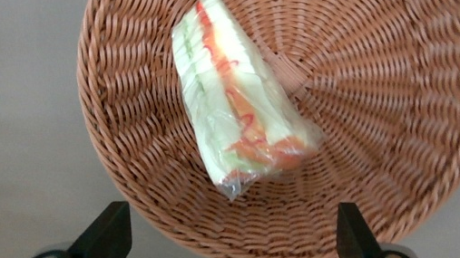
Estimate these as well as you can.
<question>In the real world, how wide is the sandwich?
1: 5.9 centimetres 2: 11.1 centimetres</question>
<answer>1</answer>
